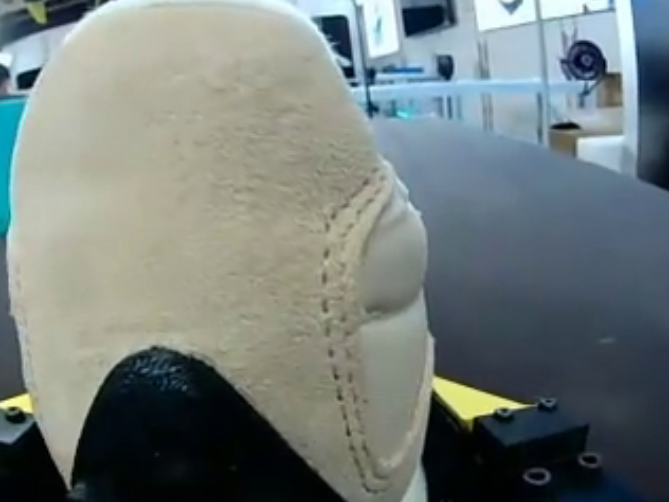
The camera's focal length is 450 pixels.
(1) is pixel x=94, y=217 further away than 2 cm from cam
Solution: Yes.
